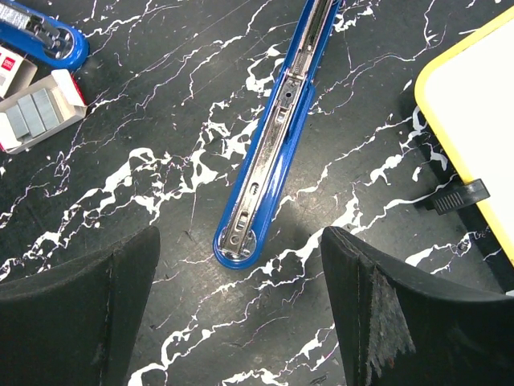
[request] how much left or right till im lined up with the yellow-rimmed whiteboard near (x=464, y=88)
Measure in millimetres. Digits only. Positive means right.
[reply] 140
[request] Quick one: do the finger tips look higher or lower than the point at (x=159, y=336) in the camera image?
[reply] higher
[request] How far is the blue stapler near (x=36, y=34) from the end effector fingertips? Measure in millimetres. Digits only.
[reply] 245
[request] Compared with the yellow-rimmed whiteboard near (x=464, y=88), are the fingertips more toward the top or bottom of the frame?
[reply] bottom
